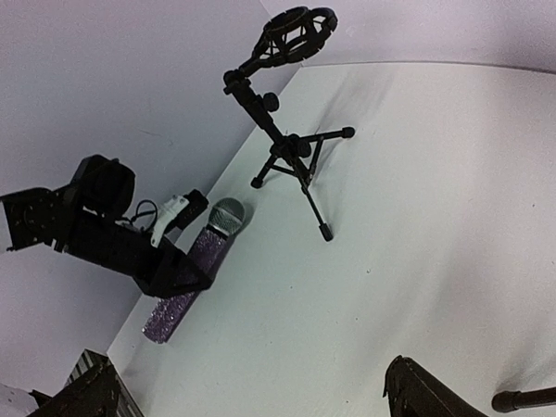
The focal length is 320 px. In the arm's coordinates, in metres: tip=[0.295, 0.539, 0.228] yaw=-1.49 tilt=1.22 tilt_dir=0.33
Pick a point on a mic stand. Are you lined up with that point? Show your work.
Mic stand: at (289, 148)
Spot straight below the gripper: (390, 407)
Gap right in the image ~ -0.034 m
Gap up in the image ~ 0.292 m
Image right, in the arm's axes = (cos(yaw), sin(yaw)) = (cos(-1.49), sin(-1.49)) = (0.081, -0.997)
Image up, in the arm's axes = (-sin(yaw), cos(yaw)) = (0.997, 0.081)
Move = gap right * image right + gap up * image up = -0.034 * (0.081, -0.997) + 0.292 * (0.997, 0.081) = (0.288, 0.058) m
New position = tip + move = (0.295, 0.539) + (0.288, 0.058) = (0.583, 0.597) m
Distance to move = sqrt(0.288**2 + 0.058**2) = 0.294 m
Lined up (within 0.02 m)? 0.294 >= 0.02, so no
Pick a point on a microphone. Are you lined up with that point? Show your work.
Microphone: at (213, 243)
Spot straight below the gripper: (390, 407)
Gap right in the image ~ -0.204 m
Gap up in the image ~ 0.258 m
Image right, in the arm's axes = (cos(yaw), sin(yaw)) = (cos(-1.49), sin(-1.49)) = (0.081, -0.997)
Image up, in the arm's axes = (-sin(yaw), cos(yaw)) = (0.997, 0.081)
Move = gap right * image right + gap up * image up = -0.204 * (0.081, -0.997) + 0.258 * (0.997, 0.081) = (0.241, 0.224) m
New position = tip + move = (0.295, 0.539) + (0.241, 0.224) = (0.536, 0.763) m
Distance to move = sqrt(0.241**2 + 0.224**2) = 0.329 m
Lined up (within 0.02 m)? 0.329 >= 0.02, so no
